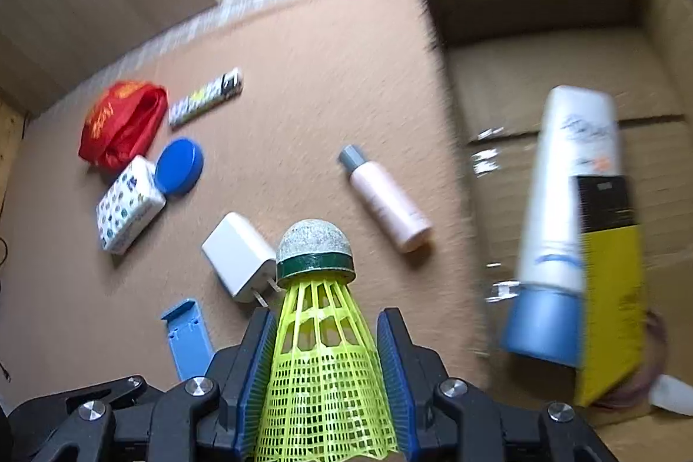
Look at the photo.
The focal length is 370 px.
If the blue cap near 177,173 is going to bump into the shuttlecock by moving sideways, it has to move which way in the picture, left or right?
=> right
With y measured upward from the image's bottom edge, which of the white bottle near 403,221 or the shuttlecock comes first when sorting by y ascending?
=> the shuttlecock
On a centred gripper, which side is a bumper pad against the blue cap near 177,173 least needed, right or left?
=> right
